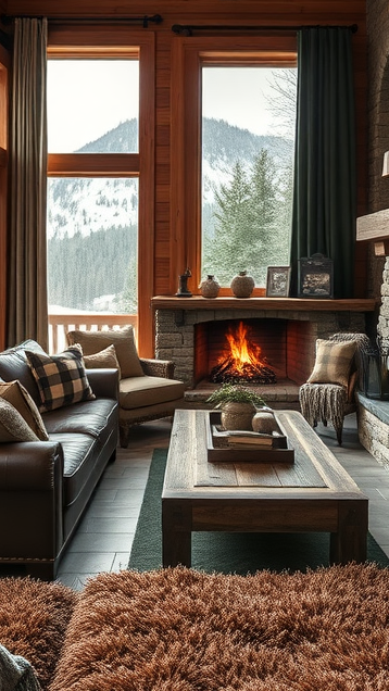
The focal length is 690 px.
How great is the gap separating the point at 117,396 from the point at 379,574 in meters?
2.64

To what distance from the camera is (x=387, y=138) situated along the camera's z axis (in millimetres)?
5804

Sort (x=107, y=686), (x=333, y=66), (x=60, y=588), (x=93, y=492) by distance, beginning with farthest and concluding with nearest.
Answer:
(x=333, y=66) > (x=93, y=492) > (x=60, y=588) > (x=107, y=686)

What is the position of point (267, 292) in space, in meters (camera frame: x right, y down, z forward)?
(0.66, -0.48, 6.20)

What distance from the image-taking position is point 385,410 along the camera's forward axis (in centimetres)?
441

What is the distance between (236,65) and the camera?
6.25 m

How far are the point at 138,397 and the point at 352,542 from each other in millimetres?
2702

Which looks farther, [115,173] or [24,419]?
[115,173]

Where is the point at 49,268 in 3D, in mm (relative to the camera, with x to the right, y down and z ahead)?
(-1348, -715, 6430)

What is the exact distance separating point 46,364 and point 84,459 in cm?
112

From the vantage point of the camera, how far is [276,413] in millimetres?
4214

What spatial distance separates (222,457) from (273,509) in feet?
1.59

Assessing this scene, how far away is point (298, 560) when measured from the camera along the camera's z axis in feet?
9.64

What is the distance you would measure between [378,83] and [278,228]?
1490 millimetres

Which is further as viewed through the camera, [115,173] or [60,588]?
[115,173]

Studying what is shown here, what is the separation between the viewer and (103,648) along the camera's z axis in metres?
1.79

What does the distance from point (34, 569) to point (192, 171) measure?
14.1 feet

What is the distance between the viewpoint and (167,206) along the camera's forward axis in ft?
20.4

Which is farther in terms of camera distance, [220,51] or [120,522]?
[220,51]

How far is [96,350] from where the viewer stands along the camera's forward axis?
537 centimetres

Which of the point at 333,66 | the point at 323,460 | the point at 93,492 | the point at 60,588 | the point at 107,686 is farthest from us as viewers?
the point at 333,66

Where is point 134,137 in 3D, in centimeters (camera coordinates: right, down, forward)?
(-55, -190, 628)

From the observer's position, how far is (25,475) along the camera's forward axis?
2.65 metres
